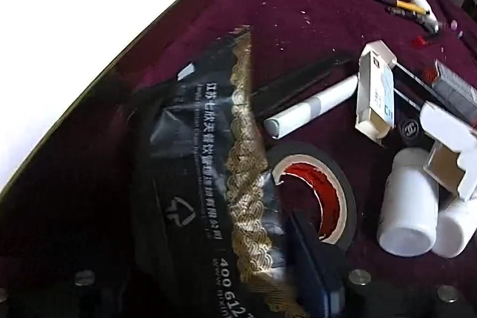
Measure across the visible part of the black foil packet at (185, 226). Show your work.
True size ≈ 4.8 cm
Endpoints: (135, 239), (278, 203)
Size in the image = √((278 − 135)² + (239 − 203)²) = 147 px
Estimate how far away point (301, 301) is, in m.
0.080
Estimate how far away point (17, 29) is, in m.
0.155
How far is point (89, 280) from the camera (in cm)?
7.4
